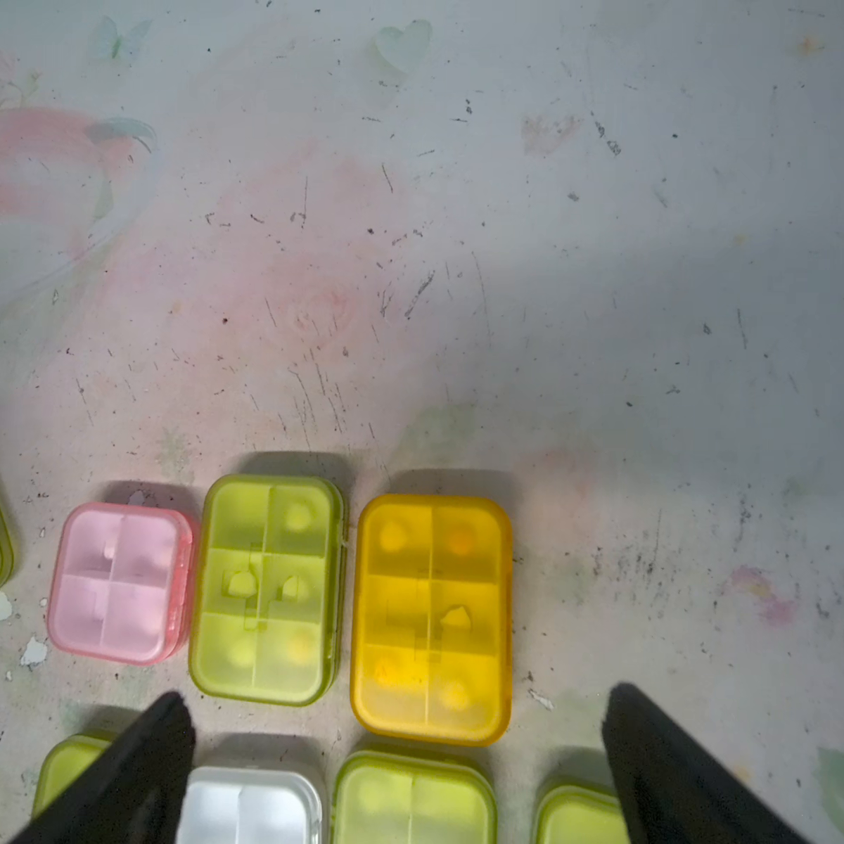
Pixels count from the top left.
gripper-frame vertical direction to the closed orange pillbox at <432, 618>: down
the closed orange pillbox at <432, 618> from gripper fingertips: 11.6 cm
